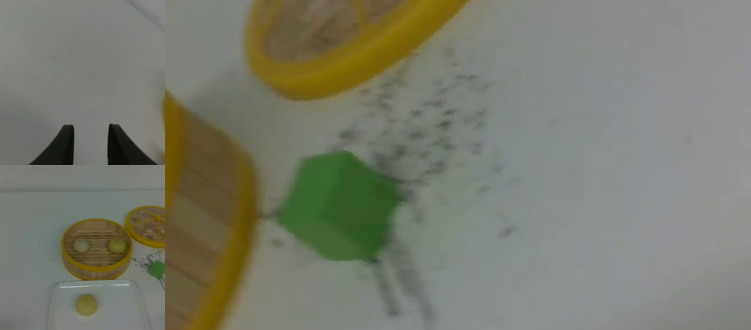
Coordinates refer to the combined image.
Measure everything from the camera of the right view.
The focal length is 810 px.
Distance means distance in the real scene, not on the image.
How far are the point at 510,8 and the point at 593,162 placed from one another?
114 millimetres

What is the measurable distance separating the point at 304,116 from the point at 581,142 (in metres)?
0.183

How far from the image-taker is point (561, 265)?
279 mm

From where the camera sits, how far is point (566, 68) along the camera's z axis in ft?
1.104

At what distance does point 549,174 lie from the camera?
307 mm

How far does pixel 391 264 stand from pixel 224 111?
0.716ft

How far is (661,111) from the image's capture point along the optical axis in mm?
294

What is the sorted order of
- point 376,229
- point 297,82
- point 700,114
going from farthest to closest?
1. point 297,82
2. point 376,229
3. point 700,114

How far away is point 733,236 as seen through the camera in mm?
249

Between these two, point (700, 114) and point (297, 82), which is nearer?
point (700, 114)

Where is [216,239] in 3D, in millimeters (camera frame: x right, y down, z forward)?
(-116, 36, 381)

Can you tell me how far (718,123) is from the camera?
0.906 ft

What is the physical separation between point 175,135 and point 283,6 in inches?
5.18

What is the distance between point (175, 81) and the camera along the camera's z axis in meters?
0.555

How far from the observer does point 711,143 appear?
0.273m

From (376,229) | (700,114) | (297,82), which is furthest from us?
(297,82)

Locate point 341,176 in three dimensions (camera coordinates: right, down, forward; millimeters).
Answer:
(-46, 4, 325)

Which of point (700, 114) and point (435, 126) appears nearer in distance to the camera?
point (700, 114)

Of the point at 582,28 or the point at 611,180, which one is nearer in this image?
the point at 611,180

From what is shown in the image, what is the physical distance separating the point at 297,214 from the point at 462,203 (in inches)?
2.66

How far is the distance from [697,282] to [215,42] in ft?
1.313

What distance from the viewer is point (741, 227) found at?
24.9cm

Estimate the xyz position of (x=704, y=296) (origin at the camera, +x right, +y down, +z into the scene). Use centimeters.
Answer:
(7.0, 3.8, 24.2)
